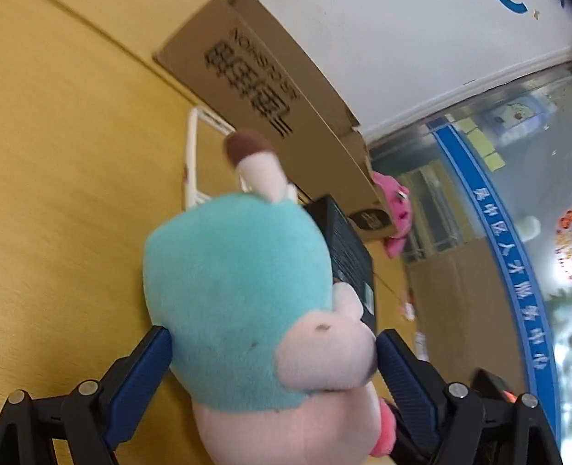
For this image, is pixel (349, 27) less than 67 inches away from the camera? yes
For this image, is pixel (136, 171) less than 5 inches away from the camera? no
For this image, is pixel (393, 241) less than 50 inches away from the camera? yes
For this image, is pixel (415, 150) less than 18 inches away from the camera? no
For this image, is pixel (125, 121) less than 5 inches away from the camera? no
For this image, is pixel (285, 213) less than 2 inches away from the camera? no
